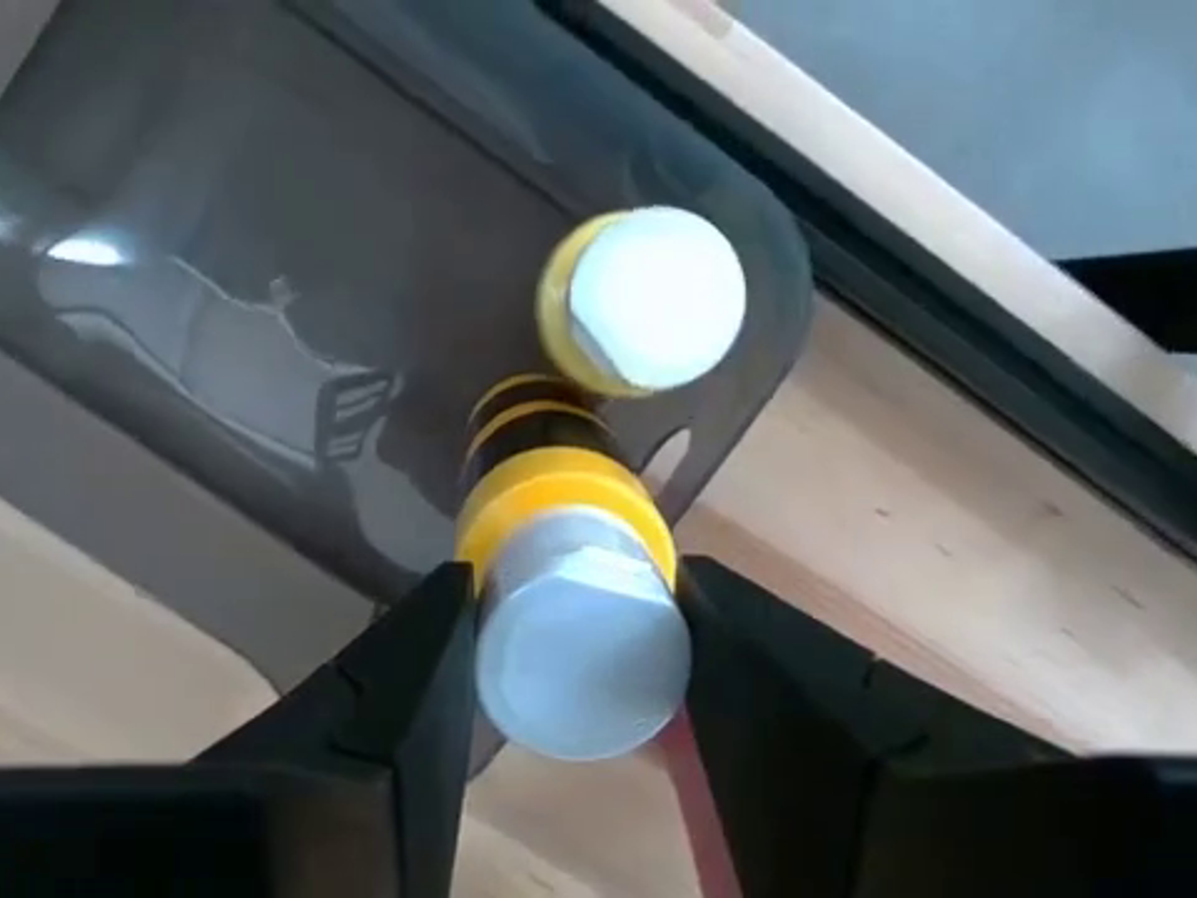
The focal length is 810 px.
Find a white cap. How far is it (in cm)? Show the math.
Position in the image: (657, 275)
Edges: (617, 378), (697, 217)
Size in the image = sqrt((697 - 617)**2 + (378 - 217)**2) = 180 px
Real size ~ 2.9 cm
Depth = focal length * real size / size in the image = 810 * 2.9 / 180 = 13.1 cm
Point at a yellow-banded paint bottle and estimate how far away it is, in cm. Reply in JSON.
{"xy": [562, 532], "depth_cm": 10.8}
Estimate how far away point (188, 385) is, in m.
0.22
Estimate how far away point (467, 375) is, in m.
0.22
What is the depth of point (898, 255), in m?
0.20
